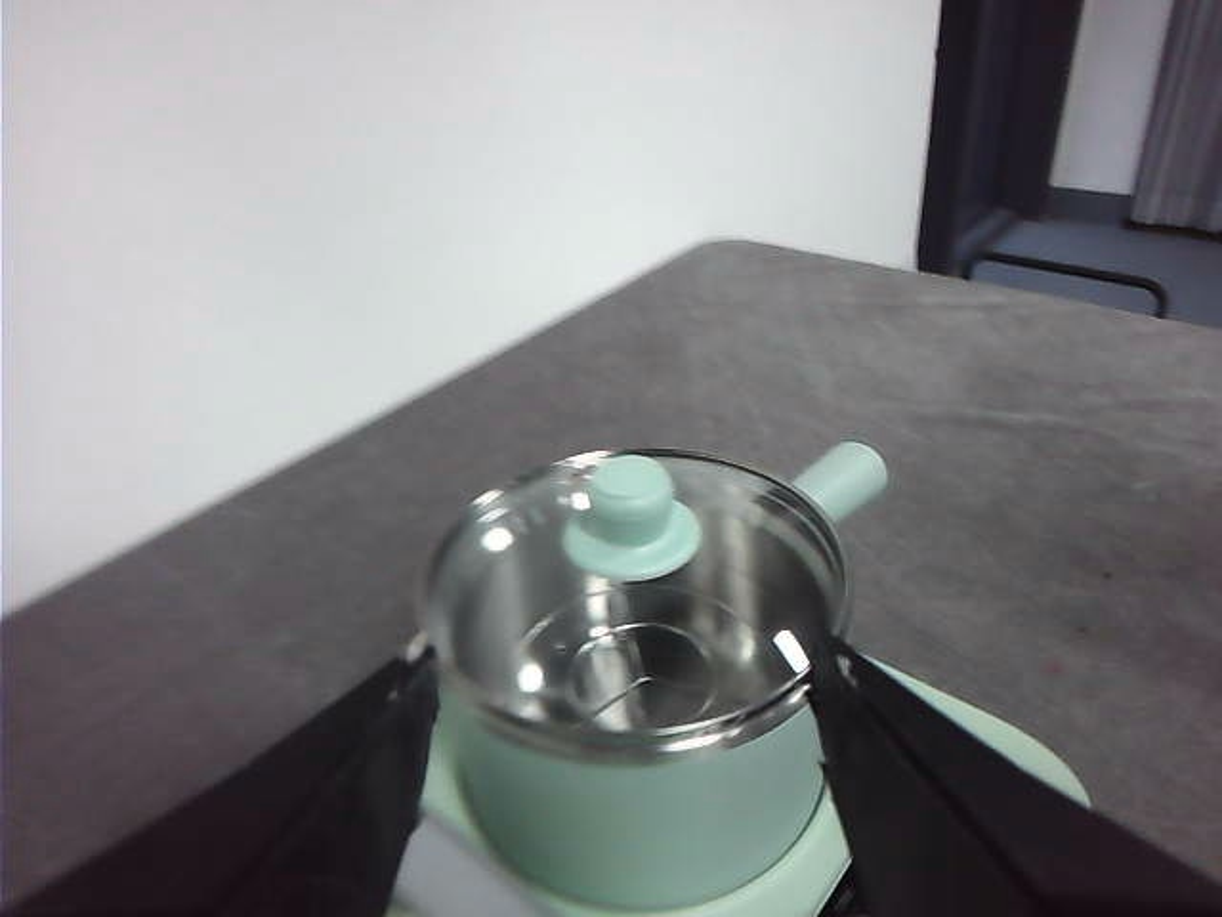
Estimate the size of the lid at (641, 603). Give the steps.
Physical span ≈ 15.3 cm
Endpoints: (426, 603), (846, 603)
Span in pixels = 846 - 426 = 420 px
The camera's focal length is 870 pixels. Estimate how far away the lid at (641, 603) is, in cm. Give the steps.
Distance from the camera = focal length * physical span / span in pixels = 870 * 15.3 / 420 = 31.7 cm
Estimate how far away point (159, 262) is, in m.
0.560
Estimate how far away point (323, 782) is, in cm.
8.6
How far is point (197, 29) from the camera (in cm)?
53.9
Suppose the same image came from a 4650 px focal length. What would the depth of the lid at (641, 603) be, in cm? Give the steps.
Distance from the camera = focal length * physical span / span in pixels = 4650 * 15.3 / 420 = 169.4 cm
